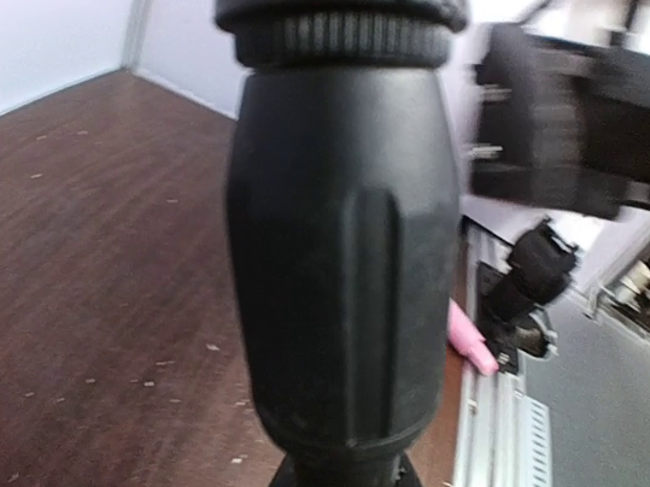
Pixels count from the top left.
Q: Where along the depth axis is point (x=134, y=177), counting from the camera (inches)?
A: 17.8 in
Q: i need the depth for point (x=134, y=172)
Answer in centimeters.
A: 45.7 cm
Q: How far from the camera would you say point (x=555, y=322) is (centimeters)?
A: 56.6 cm
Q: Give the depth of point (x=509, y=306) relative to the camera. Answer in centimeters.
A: 47.7 cm
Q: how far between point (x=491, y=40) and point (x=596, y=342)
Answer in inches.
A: 26.0 in
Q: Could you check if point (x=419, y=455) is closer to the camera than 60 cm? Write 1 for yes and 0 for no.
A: 1
